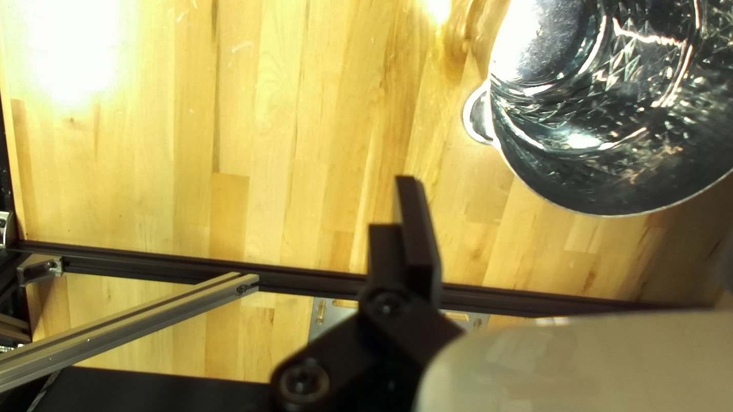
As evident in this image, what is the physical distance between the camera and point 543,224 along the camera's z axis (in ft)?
1.79

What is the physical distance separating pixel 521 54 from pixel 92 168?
394 mm

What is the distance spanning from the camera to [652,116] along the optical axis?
0.38m

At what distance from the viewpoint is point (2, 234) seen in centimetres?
50.9

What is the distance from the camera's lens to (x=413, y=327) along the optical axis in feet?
0.32

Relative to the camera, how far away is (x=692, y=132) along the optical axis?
35.3cm

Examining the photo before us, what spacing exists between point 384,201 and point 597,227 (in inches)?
8.41

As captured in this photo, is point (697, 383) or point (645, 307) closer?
point (697, 383)

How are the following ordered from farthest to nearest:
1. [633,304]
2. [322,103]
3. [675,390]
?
[633,304] > [322,103] > [675,390]

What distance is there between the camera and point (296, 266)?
55.0cm

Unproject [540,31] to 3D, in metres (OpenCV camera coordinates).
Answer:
(0.140, -0.141, 0.446)

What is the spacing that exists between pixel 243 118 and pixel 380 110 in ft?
0.40

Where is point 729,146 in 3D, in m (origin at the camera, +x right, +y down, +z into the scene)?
(0.216, -0.035, 0.334)

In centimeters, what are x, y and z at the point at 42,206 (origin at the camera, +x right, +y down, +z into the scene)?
(-31.0, 0.0, 50.7)

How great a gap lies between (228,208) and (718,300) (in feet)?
1.69

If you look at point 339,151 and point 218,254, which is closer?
point 339,151

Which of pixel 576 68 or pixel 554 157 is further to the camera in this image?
pixel 576 68

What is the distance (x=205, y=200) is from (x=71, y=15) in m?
0.19

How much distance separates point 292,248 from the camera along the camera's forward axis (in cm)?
54.1

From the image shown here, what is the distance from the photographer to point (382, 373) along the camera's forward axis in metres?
0.10

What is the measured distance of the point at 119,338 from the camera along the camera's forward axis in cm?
43.5

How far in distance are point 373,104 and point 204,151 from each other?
0.16 m

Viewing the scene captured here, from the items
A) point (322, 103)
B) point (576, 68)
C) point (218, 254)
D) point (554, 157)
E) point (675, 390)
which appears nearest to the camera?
point (675, 390)
